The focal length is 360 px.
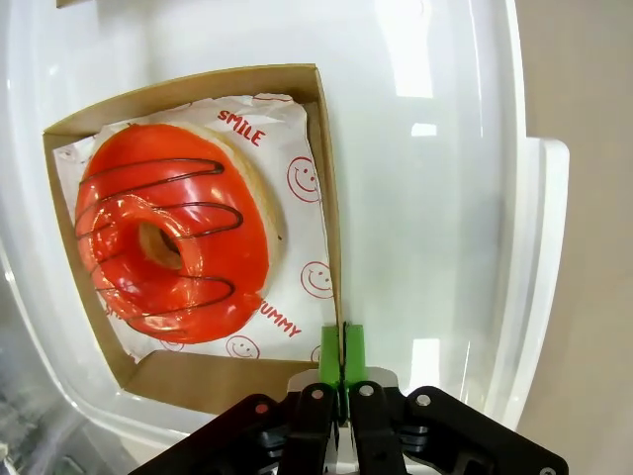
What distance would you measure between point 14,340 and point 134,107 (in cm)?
19.3

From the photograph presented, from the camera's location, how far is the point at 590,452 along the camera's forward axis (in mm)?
169

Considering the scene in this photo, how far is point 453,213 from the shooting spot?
0.128 m

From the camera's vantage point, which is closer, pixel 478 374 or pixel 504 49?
pixel 504 49

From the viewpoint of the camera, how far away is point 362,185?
13.4 centimetres

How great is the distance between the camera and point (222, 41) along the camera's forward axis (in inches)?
4.97

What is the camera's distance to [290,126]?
0.120 metres

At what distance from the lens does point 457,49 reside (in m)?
0.108

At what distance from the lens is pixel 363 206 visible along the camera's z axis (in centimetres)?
13.6

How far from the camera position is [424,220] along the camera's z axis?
13.2 cm

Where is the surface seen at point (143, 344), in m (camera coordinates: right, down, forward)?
(-0.092, 0.054, 0.171)

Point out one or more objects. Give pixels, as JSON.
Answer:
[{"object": "glossy red glazed ring donut", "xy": [173, 242]}]

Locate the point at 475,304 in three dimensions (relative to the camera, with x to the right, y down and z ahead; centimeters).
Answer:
(6.5, 2.5, 13.7)

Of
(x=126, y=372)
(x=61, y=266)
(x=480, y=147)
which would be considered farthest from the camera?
(x=61, y=266)

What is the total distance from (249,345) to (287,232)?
0.061 metres

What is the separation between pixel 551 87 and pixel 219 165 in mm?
129

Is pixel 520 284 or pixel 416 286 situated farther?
pixel 416 286

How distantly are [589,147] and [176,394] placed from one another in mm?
222
